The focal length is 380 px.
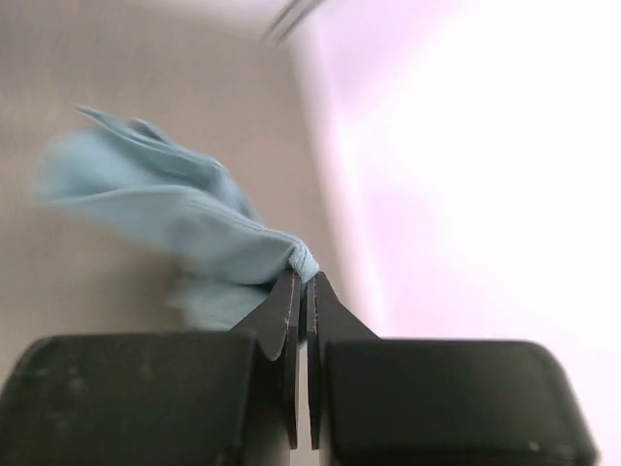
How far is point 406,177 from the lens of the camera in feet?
1.755

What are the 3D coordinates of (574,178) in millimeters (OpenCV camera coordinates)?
(272, -56, 389)

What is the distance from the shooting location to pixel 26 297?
0.314 m

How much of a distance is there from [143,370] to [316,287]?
0.295 ft

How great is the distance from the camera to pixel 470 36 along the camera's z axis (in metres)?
0.447

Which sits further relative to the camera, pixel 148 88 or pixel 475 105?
pixel 475 105

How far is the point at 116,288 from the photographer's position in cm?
36.0

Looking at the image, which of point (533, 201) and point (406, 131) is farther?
point (406, 131)

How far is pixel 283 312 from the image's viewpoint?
3.86 inches

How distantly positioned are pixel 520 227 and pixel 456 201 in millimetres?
83

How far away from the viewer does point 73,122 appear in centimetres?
36.0

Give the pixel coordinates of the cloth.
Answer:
(174, 223)

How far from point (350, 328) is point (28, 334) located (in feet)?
1.102

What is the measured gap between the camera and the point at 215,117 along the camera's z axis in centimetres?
46.5

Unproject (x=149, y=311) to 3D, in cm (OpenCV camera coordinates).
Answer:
(-16.1, 7.8, 37.5)

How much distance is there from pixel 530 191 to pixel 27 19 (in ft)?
1.757

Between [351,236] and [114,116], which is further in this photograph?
[351,236]

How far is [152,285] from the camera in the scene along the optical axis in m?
0.381
